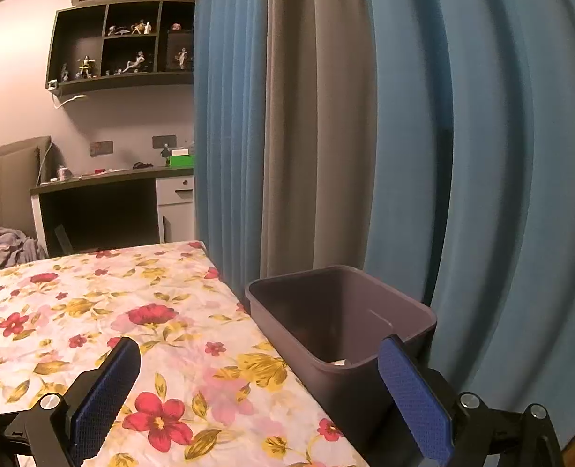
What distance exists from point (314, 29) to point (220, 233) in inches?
32.43

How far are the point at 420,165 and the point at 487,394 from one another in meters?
0.33

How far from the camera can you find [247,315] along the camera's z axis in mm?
431

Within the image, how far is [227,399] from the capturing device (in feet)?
0.86

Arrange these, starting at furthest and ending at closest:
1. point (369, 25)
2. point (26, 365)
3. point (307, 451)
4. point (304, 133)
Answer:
point (304, 133) > point (369, 25) > point (26, 365) > point (307, 451)

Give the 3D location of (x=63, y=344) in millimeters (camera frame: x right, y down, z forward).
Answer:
(-313, 151, 295)

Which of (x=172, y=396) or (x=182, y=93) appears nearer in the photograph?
(x=172, y=396)

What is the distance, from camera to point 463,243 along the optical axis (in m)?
0.33

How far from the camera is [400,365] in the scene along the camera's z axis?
0.283 ft

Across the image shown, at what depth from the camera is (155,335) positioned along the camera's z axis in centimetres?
35.4

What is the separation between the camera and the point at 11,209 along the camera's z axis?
3.703ft

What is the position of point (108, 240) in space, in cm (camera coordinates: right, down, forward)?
(-107.4, 2.4, 150.5)

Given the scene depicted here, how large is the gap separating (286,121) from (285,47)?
0.558 ft

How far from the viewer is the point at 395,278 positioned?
46.3 centimetres

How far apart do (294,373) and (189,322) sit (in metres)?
0.18

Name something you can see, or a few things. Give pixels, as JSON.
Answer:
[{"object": "small pale scrap", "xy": [340, 363]}]

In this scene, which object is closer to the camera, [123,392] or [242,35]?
[123,392]

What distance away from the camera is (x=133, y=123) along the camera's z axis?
169.1 centimetres
